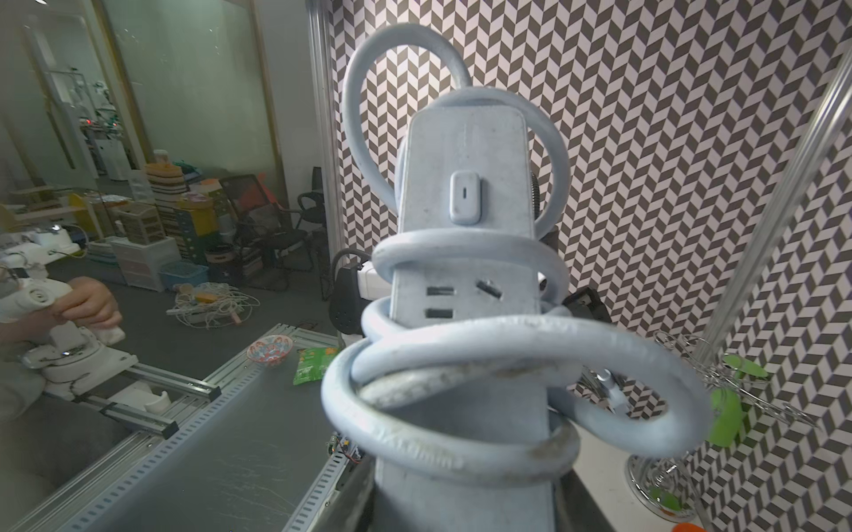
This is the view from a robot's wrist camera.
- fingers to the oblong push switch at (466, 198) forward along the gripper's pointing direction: 1.0 in
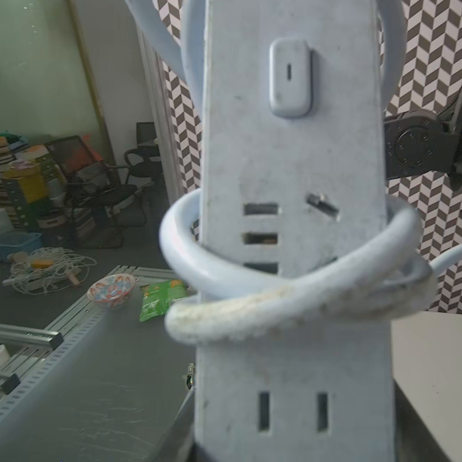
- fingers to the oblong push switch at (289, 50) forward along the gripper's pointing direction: 0.7 in
